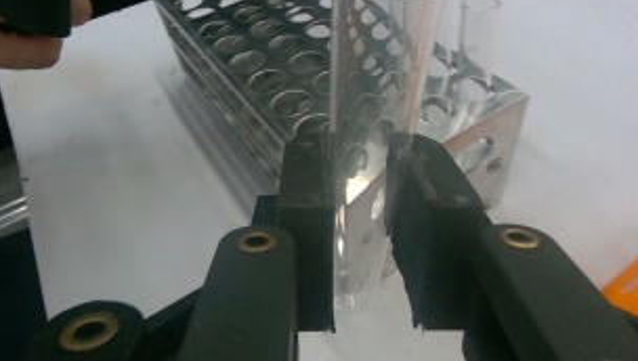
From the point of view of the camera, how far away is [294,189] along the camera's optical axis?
8.4 centimetres

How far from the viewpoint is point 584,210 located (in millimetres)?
239

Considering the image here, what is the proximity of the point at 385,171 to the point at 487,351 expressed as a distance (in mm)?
35

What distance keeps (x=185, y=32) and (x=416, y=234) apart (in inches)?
9.34

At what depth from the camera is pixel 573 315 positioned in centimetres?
5.7

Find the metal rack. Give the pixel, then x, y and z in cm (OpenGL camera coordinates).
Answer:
(284, 40), at (-1.9, 7.7, -25.1)

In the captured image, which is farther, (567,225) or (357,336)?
(567,225)

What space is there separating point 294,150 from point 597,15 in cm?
37.0

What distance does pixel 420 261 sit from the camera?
8.3 cm

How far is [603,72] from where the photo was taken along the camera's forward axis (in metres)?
0.312

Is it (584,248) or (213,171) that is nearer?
(584,248)

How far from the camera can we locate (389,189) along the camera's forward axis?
8.8 cm

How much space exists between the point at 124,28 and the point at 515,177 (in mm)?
382

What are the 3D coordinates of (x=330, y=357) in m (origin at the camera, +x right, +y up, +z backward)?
(0.005, -0.079, -0.203)

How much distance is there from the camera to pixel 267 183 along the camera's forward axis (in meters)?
0.279

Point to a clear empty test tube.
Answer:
[376, 72]

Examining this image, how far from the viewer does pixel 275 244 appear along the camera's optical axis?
0.074 meters

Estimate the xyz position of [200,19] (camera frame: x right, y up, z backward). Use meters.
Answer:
(-0.073, 0.099, -0.281)

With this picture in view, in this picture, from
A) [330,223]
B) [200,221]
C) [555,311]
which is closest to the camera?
[555,311]
